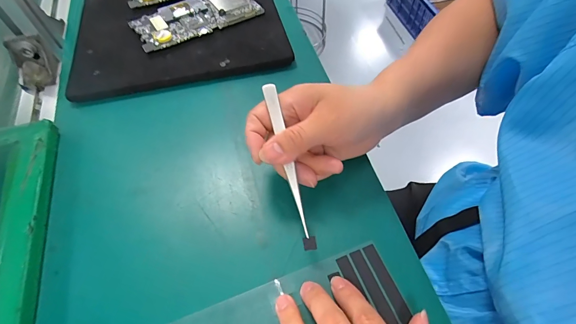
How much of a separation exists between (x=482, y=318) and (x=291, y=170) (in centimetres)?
20.9

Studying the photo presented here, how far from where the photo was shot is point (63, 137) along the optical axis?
321mm

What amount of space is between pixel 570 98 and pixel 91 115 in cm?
40.4

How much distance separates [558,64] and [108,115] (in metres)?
0.379

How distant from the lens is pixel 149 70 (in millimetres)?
350

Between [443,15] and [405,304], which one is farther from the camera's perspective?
[443,15]

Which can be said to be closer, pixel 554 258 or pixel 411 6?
pixel 554 258

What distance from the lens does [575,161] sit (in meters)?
0.196

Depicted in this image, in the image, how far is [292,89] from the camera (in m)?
0.255

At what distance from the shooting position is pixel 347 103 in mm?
244

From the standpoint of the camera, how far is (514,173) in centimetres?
22.4

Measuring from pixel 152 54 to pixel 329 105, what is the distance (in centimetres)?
23.6

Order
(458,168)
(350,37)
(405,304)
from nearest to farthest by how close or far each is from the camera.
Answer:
(405,304)
(458,168)
(350,37)

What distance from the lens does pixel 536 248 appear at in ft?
0.652

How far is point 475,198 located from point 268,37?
0.962ft

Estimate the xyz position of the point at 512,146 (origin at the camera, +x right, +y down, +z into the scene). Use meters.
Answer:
(0.165, -0.011, 0.233)

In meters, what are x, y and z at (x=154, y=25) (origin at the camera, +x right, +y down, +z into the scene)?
(-0.161, -0.164, 0.382)

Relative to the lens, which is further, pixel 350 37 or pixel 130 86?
pixel 350 37

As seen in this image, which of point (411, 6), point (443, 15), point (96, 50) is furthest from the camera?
point (411, 6)

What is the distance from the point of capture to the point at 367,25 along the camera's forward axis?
1.606 m

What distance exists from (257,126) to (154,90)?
156mm

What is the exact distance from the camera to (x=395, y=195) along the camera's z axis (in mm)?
502

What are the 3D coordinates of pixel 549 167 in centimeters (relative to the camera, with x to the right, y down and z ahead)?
(17.1, 0.3, 20.7)
